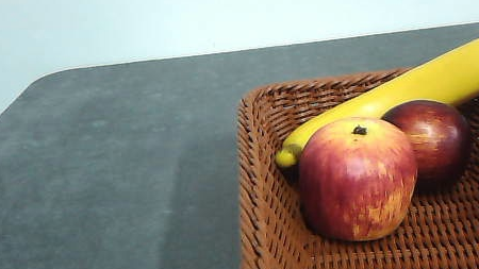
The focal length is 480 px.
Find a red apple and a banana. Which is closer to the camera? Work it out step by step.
Red apple: at (358, 164), depth ~ 26.7 cm
Banana: at (474, 68), depth ~ 33.6 cm
Depths: 26.7 < 33.6
Closer: red apple
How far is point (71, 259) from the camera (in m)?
0.33
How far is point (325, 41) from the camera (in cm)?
70.1
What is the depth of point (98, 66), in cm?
71.3
